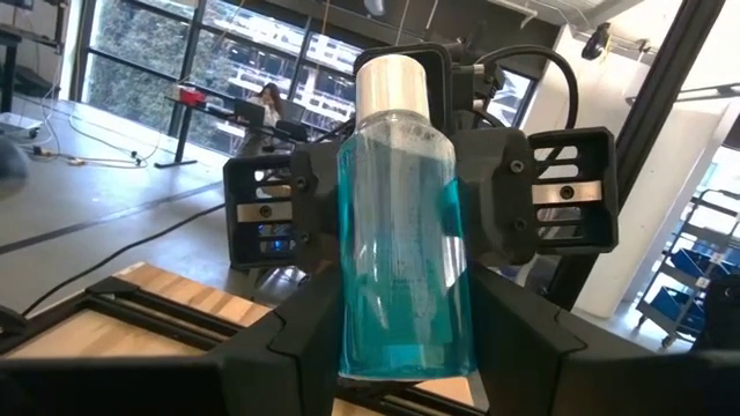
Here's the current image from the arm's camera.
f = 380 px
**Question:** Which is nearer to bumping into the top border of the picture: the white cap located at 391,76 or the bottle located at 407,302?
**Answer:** the white cap

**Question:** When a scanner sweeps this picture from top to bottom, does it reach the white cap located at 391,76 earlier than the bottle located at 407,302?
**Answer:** yes

